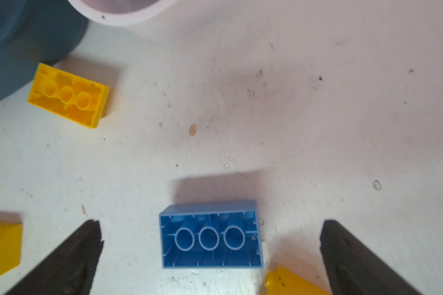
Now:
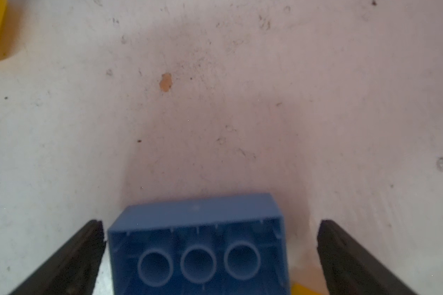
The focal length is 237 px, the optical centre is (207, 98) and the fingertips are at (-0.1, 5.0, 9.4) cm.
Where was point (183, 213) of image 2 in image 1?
[201, 208]
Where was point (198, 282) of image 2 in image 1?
[208, 250]
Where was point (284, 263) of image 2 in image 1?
[258, 240]
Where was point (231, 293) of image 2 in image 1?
[228, 258]
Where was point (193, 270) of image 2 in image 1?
[206, 242]
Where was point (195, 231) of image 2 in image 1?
[208, 218]
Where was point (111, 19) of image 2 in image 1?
[162, 93]
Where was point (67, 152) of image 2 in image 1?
[136, 172]
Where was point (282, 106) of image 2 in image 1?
[264, 144]
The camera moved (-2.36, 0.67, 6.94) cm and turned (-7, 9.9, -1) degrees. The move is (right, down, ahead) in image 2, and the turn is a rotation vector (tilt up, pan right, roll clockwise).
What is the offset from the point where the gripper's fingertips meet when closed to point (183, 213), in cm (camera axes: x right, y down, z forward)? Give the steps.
In image 1: (201, 208)
Lens distortion: small, but non-square pixels can throw off triangulation
Depth by eye ≈ 9.7 cm
Right of the camera ≈ -1.0 cm
Down from the camera ≈ 4.4 cm
Offset = (right, down, depth) − fingertips = (-1.0, 4.4, 9.7) − (-0.1, 5.0, 9.4) = (-0.9, -0.6, 0.3) cm
If I closed now, would that point be between the fingertips? maybe
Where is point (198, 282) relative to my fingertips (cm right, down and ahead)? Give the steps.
In image 1: (208, 250)
Lens distortion: small
With the camera's turn undone = (208, 250) rotated by (7, -9.9, 1) degrees = (166, 213)
Parallax in y = 213 − 282 = -69 px
Pixels from centre = 213 − 98 = 115 px
Depth = (focal length × move down − pixels from centre × move ahead) / parallax = (237 × 0.67 − 115 × 6.94) / (-69) = (158.79 − 798.1) / (-69) = -639.31 / (-69) = 9.3 cm
Right of the camera ≈ -0.4 cm
Down from the camera ≈ 6.7 cm
Offset = (right, down, depth) − fingertips = (-0.4, 6.7, 9.3) − (-0.1, 5.0, 9.4) = (-0.3, 1.7, -0.1) cm
If I closed now, would that point be between the fingertips? maybe
